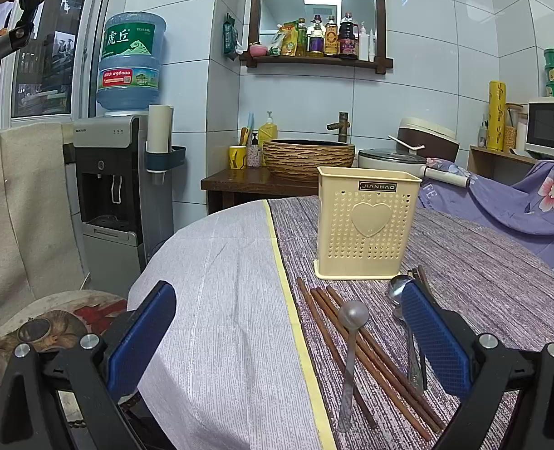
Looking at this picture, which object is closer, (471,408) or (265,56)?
(471,408)

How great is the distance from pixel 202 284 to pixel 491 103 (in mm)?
1482

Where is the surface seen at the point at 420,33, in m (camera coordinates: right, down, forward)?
(0.747, -0.983, 1.055)

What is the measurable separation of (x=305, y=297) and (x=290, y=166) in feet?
2.389

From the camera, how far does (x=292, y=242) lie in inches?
20.28

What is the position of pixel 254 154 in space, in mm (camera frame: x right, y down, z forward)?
(-106, -329, 1280)

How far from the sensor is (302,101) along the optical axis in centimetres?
129.4

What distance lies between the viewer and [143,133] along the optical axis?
83.4 cm

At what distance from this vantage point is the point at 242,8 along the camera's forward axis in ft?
3.677

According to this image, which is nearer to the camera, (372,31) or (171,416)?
(171,416)

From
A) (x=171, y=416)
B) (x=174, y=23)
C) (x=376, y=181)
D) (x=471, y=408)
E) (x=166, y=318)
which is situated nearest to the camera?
(x=471, y=408)

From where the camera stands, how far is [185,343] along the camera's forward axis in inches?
10.32

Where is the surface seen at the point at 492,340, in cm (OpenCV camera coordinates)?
(6.5, 3.8, 6.1)

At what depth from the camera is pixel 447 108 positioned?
3.849ft

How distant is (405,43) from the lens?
109.5 cm

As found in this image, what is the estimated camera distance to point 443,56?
3.529 ft

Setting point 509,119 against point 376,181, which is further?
point 509,119

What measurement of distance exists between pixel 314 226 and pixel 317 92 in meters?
0.951

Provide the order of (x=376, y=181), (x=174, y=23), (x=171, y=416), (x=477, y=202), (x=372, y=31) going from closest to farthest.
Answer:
(x=171, y=416) → (x=376, y=181) → (x=477, y=202) → (x=174, y=23) → (x=372, y=31)

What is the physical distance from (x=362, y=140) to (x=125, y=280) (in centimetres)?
126.1

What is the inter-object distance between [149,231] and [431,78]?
4.941ft

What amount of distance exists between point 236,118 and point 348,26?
0.731 meters

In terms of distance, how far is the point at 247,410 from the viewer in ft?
0.625
